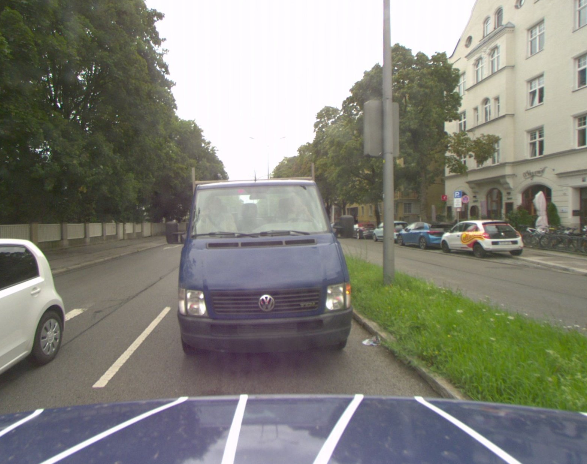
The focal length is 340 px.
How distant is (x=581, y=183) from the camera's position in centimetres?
2260

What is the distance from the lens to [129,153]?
16.6 metres

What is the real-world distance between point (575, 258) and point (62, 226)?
2406 cm

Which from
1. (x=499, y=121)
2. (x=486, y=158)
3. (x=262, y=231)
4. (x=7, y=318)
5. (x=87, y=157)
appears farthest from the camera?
(x=499, y=121)

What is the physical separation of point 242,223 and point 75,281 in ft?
25.1

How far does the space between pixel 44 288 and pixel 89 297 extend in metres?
4.28

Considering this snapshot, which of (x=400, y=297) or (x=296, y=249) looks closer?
(x=296, y=249)

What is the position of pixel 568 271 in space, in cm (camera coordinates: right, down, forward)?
(822, 120, 1191)

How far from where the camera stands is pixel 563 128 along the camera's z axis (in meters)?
23.6

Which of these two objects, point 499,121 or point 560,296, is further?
point 499,121

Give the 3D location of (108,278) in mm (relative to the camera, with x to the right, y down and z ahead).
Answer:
(-6007, 1477, 10163)

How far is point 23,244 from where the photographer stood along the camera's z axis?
14.4 m

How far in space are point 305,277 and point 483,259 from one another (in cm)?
1398

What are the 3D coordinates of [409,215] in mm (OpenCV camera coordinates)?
(13557, -2075, 44264)

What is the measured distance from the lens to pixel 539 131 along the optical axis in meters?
25.5

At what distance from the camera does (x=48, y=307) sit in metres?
3.66

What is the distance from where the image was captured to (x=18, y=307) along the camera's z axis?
10.0 feet

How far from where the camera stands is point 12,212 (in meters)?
13.6

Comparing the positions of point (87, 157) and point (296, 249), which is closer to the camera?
point (296, 249)

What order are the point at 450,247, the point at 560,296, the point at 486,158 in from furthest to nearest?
the point at 486,158 → the point at 450,247 → the point at 560,296

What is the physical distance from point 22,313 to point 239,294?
2.23 metres

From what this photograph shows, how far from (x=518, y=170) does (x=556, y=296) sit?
72.0 feet

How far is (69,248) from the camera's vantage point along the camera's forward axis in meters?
18.3
